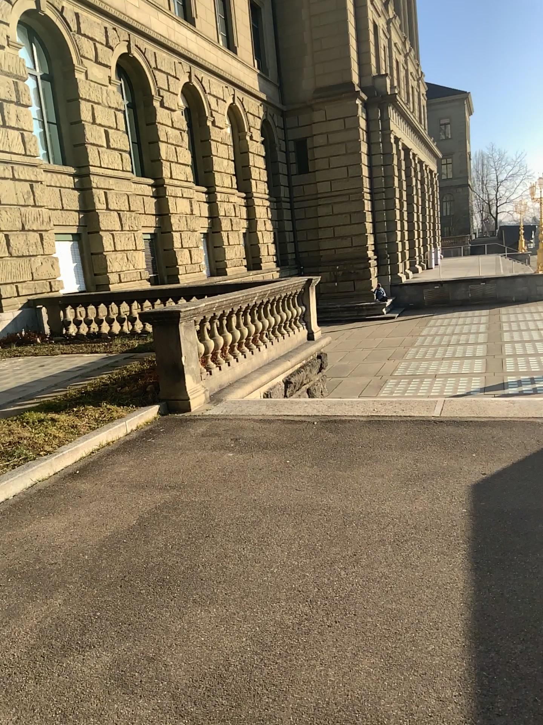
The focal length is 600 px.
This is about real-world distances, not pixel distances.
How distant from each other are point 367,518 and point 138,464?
84.6 inches

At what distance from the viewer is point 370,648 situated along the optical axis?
229 centimetres

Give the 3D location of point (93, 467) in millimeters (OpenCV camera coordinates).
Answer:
(-1451, 924, 4926)

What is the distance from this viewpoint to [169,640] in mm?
2434

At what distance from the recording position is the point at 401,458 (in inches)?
168

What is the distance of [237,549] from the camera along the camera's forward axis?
317cm

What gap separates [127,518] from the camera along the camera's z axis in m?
3.70

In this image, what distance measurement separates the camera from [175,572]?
298cm

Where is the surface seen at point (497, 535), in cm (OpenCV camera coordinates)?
(115, 91, 304)

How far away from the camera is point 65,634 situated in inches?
99.8

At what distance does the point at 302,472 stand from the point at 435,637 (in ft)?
6.42

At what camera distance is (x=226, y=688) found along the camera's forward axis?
213 cm

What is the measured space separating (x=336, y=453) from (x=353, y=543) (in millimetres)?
1434

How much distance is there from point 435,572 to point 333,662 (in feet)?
2.51

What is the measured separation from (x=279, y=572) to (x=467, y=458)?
1.82 meters

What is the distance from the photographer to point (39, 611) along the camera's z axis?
8.91 ft

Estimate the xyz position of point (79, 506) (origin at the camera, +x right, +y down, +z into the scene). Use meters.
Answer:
(-1.26, 1.00, 3.96)
